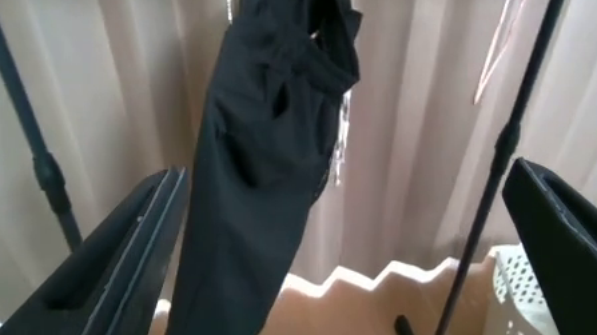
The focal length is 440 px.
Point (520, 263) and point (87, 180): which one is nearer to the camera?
Point (87, 180).
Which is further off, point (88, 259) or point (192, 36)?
Point (192, 36).
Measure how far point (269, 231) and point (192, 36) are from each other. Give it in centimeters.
About 51.6 cm.
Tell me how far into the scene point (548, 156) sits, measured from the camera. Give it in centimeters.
About 135.4 cm.
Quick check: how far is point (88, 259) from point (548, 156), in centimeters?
About 148.5 cm.
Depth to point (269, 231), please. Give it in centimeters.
About 60.4 cm.
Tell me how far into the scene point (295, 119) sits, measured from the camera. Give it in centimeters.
About 58.3 cm.
